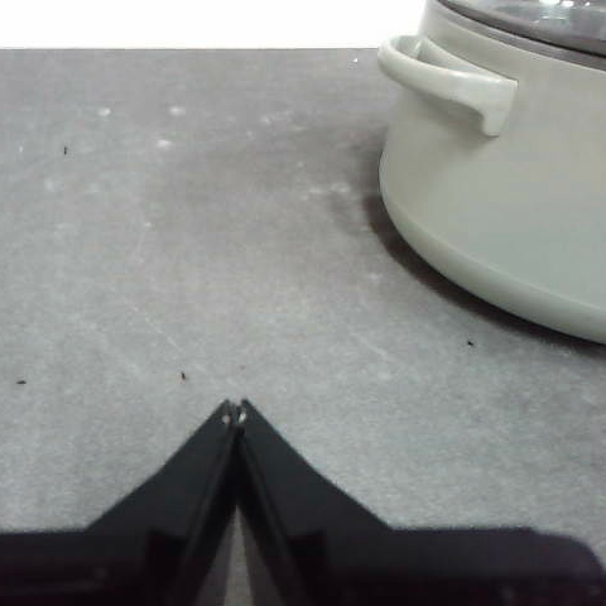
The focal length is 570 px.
Can you tell me the distance from the gripper's fingers to the pot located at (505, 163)? No need to be exact. Answer: 21 centimetres
